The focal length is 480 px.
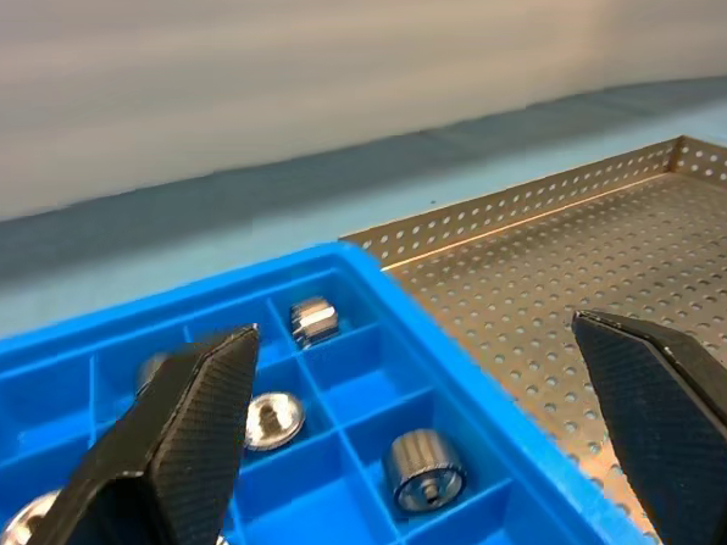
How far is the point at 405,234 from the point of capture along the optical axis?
38.7 cm

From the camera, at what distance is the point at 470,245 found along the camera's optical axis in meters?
0.415

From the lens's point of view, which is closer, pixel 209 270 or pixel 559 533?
pixel 559 533

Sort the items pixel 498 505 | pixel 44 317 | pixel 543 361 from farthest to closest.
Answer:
pixel 44 317
pixel 543 361
pixel 498 505

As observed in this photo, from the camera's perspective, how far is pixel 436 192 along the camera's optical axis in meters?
0.497

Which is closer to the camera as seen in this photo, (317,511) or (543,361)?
(317,511)

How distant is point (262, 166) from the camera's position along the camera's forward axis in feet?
1.837

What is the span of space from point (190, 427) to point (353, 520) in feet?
0.569

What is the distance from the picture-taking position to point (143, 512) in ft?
0.202

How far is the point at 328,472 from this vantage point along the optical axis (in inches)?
8.99

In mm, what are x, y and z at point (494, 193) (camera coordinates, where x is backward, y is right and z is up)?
(-407, 113, 68)

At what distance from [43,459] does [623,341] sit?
0.817 ft

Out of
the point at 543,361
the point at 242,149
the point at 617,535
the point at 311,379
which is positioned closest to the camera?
the point at 617,535

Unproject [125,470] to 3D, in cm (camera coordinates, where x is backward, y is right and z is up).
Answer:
(-6.0, -3.0, -2.5)

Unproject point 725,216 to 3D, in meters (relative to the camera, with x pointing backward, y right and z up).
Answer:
(-0.441, 0.345, 0.054)

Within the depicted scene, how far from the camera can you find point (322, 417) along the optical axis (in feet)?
0.769

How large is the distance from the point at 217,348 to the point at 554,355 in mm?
268

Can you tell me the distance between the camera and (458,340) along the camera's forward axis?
0.318 metres

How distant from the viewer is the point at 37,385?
25.3cm

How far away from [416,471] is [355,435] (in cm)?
3.4

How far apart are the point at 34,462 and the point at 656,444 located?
252mm

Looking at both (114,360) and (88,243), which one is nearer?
(114,360)

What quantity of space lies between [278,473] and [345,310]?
0.404 feet
